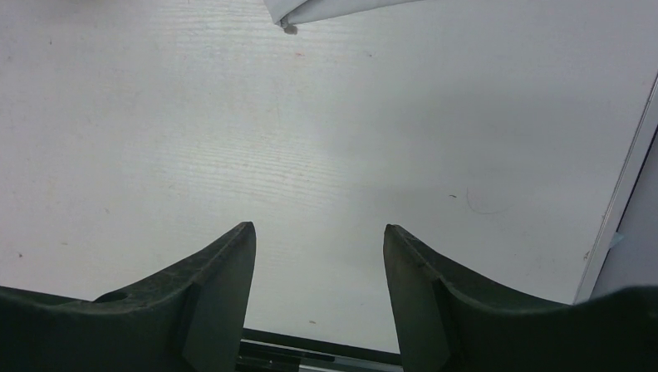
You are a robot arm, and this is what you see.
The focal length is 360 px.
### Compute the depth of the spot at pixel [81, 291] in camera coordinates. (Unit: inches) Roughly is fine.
I'd estimate 13 inches.

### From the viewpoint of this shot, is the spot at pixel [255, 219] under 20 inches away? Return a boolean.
True

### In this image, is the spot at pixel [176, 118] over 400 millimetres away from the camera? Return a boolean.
False

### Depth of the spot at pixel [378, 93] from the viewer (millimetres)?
Estimated at 241 millimetres.

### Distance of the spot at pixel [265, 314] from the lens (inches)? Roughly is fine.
Depth: 12 inches.

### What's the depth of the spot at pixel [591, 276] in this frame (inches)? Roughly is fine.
It's 10 inches away.

